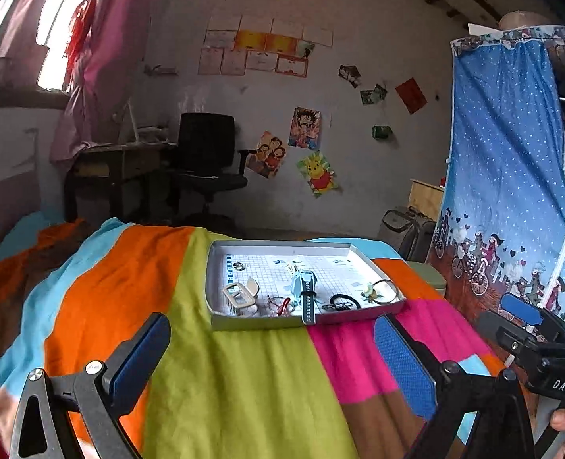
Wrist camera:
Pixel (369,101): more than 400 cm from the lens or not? No
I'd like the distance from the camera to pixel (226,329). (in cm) 33.0 cm
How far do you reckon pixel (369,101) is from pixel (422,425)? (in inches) 98.1 in
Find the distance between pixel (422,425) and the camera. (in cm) 19.5 cm
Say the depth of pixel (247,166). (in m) 2.130 m
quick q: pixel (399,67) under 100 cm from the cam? No
